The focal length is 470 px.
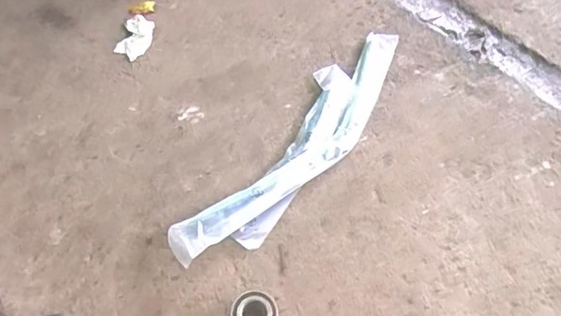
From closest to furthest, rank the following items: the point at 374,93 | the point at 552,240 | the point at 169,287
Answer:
the point at 169,287 → the point at 552,240 → the point at 374,93

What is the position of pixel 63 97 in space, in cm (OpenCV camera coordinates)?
(-36.4, -10.1, 79.3)

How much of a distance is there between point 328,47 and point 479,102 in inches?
11.50

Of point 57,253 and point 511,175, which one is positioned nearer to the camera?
point 57,253

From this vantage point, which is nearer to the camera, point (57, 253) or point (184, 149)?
point (57, 253)

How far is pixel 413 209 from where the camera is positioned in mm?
712

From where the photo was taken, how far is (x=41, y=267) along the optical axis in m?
0.63

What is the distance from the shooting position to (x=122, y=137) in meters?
0.75

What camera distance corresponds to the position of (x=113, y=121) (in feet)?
2.52

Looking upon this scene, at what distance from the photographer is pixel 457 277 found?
0.65m

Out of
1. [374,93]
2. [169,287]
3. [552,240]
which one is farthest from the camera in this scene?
[374,93]

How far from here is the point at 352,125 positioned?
781mm

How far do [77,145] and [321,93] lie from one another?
40.8cm

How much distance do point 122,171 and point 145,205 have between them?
0.07 m

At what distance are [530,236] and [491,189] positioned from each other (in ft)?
0.29

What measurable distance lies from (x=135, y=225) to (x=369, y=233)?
336 millimetres

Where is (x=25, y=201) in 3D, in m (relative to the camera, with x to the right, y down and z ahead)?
(-0.365, 0.062, 0.678)

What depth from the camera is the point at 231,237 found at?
656 mm

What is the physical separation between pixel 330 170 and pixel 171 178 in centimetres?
24.4

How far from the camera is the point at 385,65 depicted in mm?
882

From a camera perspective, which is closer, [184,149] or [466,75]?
[184,149]

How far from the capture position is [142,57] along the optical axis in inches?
33.82

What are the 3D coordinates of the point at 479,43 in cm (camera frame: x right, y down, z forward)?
(39.7, -22.9, 94.4)
